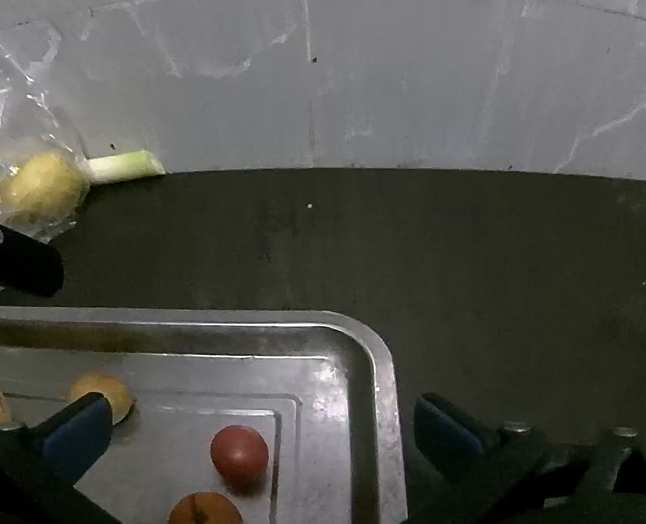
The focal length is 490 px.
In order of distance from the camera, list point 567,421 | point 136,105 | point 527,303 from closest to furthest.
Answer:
point 567,421
point 527,303
point 136,105

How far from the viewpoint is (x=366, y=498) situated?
0.618 ft

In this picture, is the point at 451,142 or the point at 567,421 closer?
the point at 567,421

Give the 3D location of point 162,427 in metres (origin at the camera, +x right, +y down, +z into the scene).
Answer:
(-0.074, 0.078, 0.215)

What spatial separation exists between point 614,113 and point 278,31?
0.885ft

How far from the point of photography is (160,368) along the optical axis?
0.239 m

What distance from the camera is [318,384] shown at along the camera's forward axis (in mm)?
236

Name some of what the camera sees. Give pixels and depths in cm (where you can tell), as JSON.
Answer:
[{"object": "steel tray", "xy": [382, 393], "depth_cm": 21.6}, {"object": "red fruit", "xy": [239, 453], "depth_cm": 19.2}, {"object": "orange fruit", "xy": [205, 514], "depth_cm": 16.4}, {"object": "small tan round fruit", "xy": [103, 390]}, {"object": "table", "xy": [526, 299], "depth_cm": 27.8}]

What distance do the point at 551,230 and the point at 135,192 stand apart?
302 mm

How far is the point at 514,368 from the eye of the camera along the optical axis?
0.802ft

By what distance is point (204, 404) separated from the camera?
226 millimetres

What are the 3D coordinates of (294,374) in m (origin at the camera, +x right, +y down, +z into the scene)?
(-0.014, 0.055, 0.240)

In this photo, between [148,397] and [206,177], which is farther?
[206,177]

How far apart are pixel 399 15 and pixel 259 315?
8.44 inches

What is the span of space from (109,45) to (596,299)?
360 mm

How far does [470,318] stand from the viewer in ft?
0.880

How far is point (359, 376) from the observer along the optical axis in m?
0.231

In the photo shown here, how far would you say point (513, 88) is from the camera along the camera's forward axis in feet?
1.096
